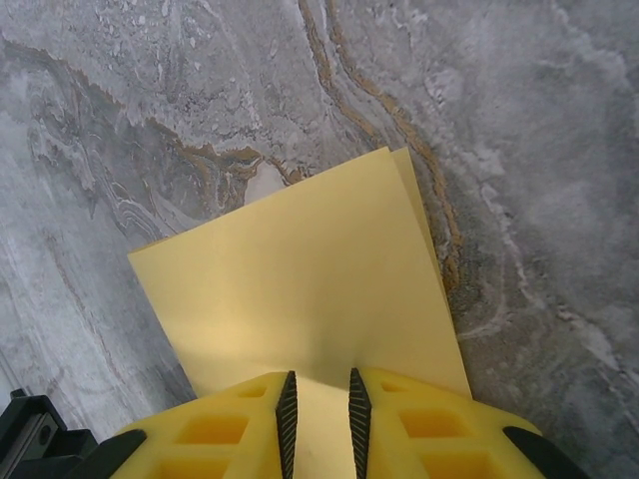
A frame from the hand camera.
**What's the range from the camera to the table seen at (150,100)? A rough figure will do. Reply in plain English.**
Maybe 136 millimeters.

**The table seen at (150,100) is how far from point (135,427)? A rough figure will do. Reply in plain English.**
approx 111 millimeters

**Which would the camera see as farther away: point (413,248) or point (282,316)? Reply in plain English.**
That's point (282,316).

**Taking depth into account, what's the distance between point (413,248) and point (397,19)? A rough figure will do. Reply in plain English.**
~43 millimeters

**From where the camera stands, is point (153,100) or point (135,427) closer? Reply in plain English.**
Going with point (135,427).

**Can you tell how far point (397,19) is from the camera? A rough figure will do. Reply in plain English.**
Point (397,19) sits about 72 millimeters away.

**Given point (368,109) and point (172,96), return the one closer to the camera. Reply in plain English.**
Point (368,109) is the nearer one.

